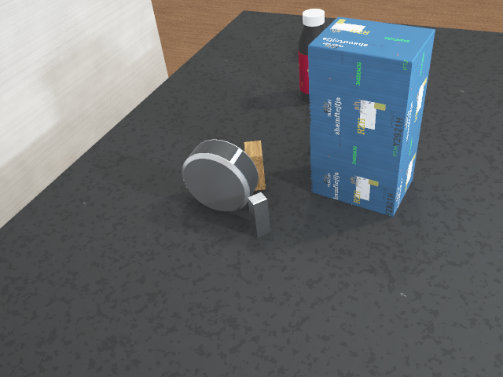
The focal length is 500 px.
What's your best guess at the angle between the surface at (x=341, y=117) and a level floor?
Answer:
90 deg.
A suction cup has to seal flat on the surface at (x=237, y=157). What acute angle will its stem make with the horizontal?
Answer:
51 deg.
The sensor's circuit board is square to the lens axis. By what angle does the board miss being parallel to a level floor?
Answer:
49 deg.
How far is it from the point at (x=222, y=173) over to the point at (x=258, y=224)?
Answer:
6.8 cm.
